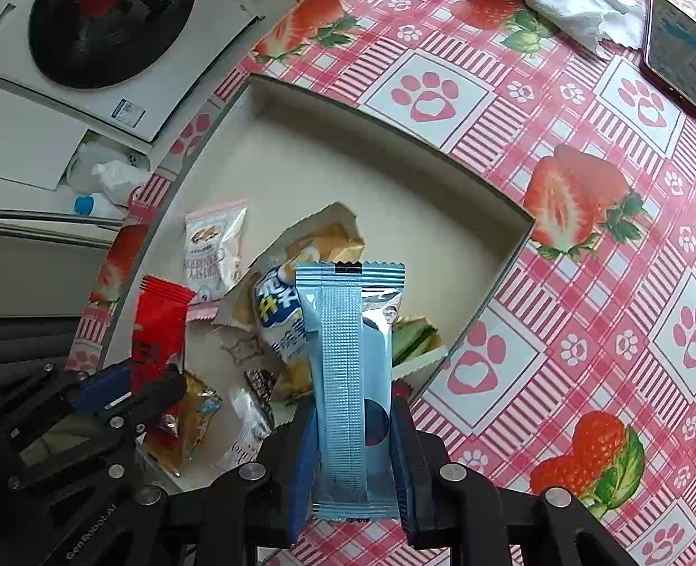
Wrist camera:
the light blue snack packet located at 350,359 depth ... 106 mm
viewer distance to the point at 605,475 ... 161 mm
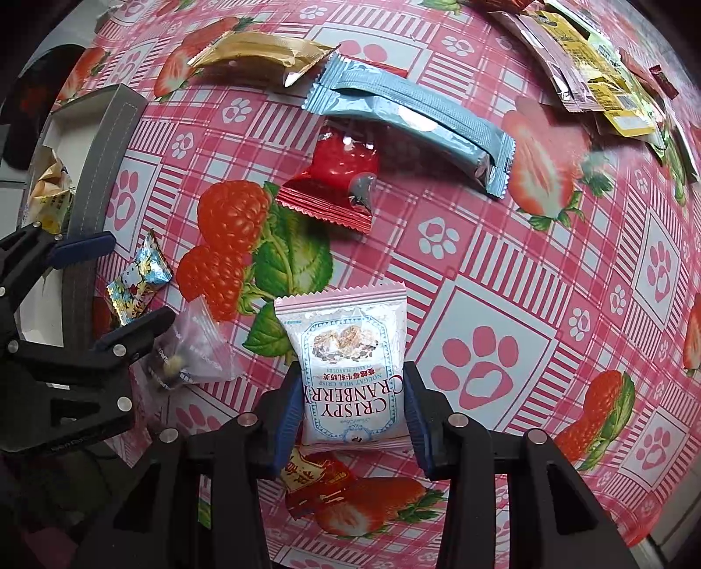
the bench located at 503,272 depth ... 115 mm
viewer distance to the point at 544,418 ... 122 mm
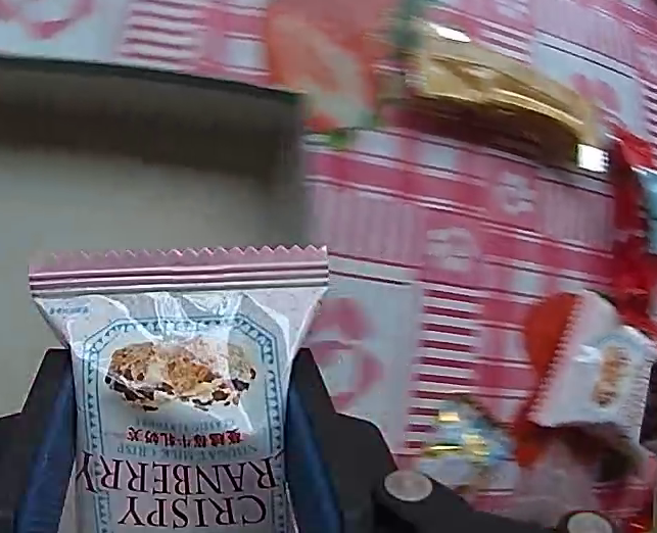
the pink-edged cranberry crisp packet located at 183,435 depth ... 105 mm
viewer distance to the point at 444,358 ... 263 mm
